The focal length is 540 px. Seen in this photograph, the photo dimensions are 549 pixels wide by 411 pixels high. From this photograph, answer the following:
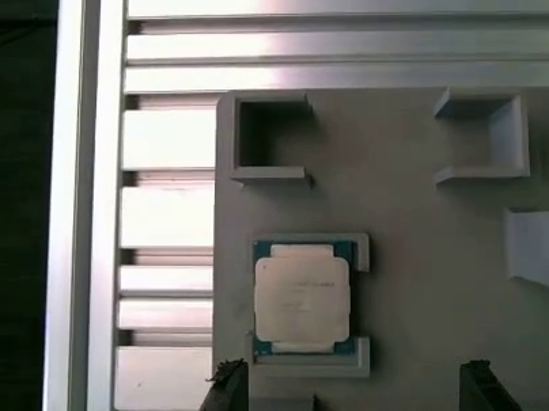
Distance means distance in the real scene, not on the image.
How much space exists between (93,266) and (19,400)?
1041mm

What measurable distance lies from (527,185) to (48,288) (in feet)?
0.802

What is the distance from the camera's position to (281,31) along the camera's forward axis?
27.5 cm

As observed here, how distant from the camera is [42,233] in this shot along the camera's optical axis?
3.840 ft

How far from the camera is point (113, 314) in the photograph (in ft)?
0.926

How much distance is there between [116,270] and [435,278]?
6.26 inches

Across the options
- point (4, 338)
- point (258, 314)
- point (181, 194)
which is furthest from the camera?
point (4, 338)

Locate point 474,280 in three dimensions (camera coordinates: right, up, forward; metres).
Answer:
(0.096, -0.036, 0.253)

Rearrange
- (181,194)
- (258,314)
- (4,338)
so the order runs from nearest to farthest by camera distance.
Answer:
(258,314), (181,194), (4,338)

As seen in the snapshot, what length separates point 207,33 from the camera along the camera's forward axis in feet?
0.918

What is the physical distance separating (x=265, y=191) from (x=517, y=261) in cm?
12.3

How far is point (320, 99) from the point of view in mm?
266

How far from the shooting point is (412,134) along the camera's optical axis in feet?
0.848

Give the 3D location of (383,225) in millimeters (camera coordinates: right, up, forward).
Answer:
(53, -10, 259)

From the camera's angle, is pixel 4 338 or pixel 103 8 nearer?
pixel 103 8

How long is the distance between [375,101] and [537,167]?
8.5cm

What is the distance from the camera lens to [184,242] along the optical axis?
0.279 meters

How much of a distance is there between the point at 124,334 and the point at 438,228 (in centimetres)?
16.5

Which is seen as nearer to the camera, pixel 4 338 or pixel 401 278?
pixel 401 278

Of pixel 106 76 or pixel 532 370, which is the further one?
pixel 106 76

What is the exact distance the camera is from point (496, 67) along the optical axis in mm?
260

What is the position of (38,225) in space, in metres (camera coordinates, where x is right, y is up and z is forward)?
(-0.490, -0.040, 1.172)

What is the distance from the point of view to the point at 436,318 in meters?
0.255
